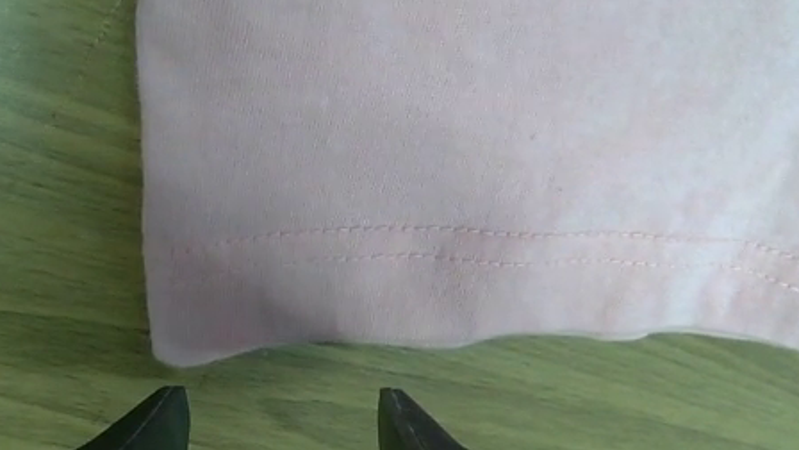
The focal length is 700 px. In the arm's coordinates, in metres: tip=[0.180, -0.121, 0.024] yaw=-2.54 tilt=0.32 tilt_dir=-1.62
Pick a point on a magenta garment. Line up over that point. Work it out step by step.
Magenta garment: pixel (453, 113)
Going straight down, the gripper lands at: (269, 365)
Offset right in the image ≈ 0.037 m
Offset up in the image ≈ 0.057 m
Image right, in the arm's axes = (cos(yaw), sin(yaw)) = (cos(-2.54), sin(-2.54)) = (-0.824, -0.566)
Image up, in the arm's axes = (-sin(yaw), cos(yaw)) = (0.566, -0.824)
Move = offset right · image right + offset up · image up = 0.037 · (-0.824, -0.566) + 0.057 · (0.566, -0.824) = (0.002, -0.068) m
Goal = tip + move = (0.180, -0.121) + (0.002, -0.068) = (0.182, -0.189) m
Distance to move = √(0.002² + (-0.068)²) = 0.068 m
Lined up to begin with (within 0.02 m)? 0.068 ≥ 0.02, so no
